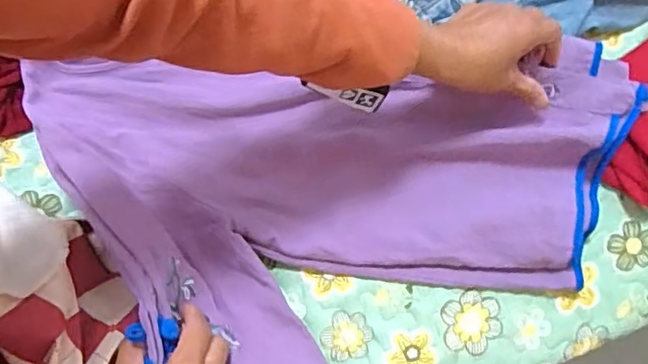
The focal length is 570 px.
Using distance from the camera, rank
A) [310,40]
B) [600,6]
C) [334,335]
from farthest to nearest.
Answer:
[600,6] > [334,335] > [310,40]

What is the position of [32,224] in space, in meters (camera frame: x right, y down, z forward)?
(-0.218, 0.033, 0.428)

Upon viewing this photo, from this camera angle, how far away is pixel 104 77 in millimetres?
549

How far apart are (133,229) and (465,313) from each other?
29.0 centimetres

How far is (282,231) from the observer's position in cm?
50.4

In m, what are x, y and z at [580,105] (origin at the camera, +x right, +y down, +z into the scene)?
(0.228, -0.067, 0.512)

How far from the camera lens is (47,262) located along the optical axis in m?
0.414

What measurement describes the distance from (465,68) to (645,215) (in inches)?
9.30

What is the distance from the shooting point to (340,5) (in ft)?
1.181

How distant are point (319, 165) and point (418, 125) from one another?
9.8 cm

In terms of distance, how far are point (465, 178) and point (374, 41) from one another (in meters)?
0.182

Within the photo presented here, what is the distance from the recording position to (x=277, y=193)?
52.2cm

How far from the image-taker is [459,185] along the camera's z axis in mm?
507

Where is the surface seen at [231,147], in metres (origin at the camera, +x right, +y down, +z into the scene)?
(-0.086, -0.032, 0.539)

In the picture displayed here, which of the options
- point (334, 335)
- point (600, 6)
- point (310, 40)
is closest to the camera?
point (310, 40)

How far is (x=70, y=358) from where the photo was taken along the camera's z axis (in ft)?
1.304

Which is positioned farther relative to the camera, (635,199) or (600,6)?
(600,6)

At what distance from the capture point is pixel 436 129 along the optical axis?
1.718 feet

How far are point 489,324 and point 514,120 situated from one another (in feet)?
0.611

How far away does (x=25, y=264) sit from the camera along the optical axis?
41.1 cm

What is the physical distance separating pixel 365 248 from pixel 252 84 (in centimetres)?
19.0

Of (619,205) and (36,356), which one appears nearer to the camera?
(36,356)
